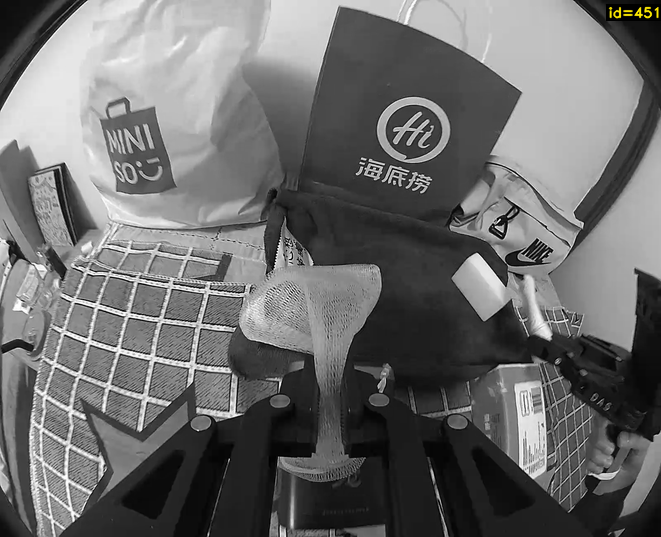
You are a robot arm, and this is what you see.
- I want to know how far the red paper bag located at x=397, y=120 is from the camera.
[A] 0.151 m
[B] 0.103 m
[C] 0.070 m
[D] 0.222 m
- D
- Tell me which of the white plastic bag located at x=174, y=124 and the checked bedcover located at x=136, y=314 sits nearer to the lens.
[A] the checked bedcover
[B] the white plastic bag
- B
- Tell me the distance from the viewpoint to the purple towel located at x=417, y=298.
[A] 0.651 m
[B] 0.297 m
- B
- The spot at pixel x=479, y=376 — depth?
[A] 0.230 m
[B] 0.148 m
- A
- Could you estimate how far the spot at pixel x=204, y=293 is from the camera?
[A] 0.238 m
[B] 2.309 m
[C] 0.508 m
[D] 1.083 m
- A
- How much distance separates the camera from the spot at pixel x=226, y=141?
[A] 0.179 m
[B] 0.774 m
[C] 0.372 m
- A
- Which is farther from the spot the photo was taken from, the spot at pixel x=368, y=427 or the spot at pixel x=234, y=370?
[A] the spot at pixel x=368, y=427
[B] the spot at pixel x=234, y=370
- B
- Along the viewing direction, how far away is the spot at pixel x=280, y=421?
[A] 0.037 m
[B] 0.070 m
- B
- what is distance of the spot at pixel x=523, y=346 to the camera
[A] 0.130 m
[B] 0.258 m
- B
